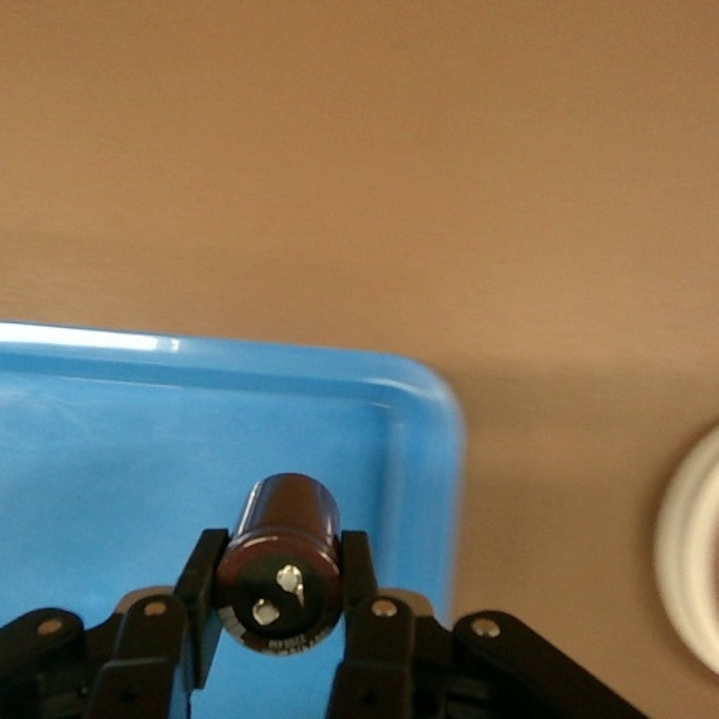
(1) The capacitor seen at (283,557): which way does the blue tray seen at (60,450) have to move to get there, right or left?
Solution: Right
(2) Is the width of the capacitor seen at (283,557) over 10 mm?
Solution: Yes
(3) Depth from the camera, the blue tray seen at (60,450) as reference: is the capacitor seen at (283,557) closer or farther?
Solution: Closer
